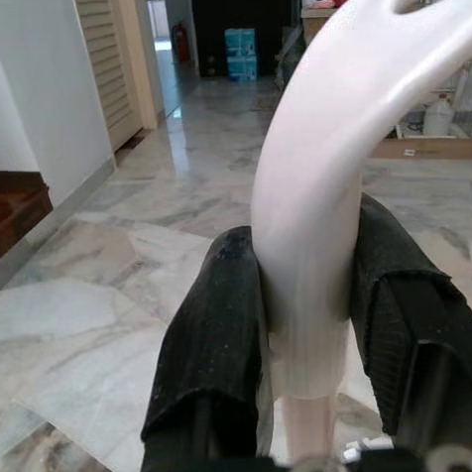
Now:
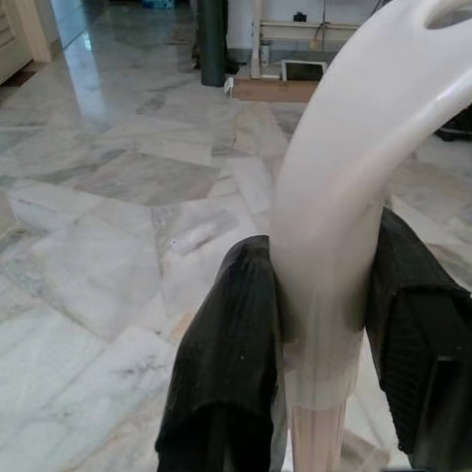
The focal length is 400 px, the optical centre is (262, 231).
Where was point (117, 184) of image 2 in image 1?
[216, 227]
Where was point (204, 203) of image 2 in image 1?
hidden
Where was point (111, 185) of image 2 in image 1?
[211, 228]
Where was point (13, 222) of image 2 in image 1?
[133, 256]
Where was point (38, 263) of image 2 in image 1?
[155, 288]
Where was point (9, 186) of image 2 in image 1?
[129, 228]
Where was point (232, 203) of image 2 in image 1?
hidden
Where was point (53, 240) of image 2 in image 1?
[165, 271]
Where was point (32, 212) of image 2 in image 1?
[148, 248]
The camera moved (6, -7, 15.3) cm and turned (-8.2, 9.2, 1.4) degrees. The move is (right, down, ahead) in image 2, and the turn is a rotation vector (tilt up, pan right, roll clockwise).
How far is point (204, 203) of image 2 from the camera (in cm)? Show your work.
Match in image 1: hidden, so can't triangulate
Depth by eye ≈ 128.3 cm
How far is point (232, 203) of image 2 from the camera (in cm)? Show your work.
Match in image 1: hidden, so can't triangulate
Depth by eye ≈ 128.8 cm
